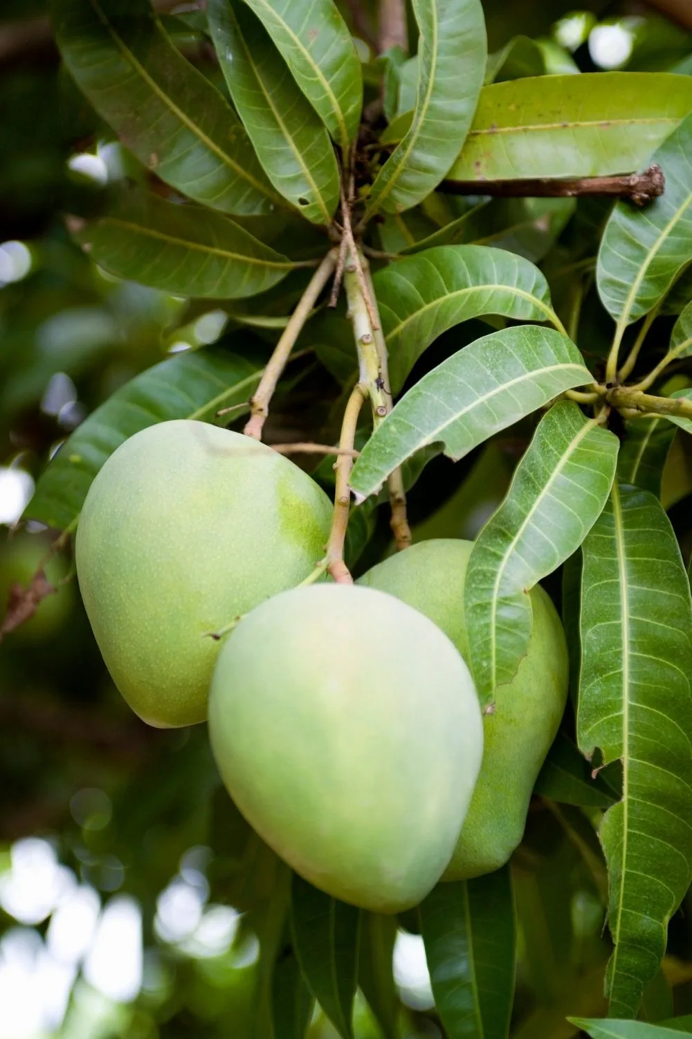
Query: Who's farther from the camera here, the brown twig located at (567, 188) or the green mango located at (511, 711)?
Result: The brown twig sits farther back.
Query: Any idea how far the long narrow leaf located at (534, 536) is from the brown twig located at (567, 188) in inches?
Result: Looks like 6.8 inches.
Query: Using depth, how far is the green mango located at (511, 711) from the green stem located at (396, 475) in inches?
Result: That's roughly 3.7 inches.
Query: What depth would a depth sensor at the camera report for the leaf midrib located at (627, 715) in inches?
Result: Around 19.9 inches.
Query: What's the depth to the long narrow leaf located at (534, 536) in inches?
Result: Approximately 19.3 inches.
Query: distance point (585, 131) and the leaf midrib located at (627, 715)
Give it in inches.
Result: Around 9.1 inches, point to point.
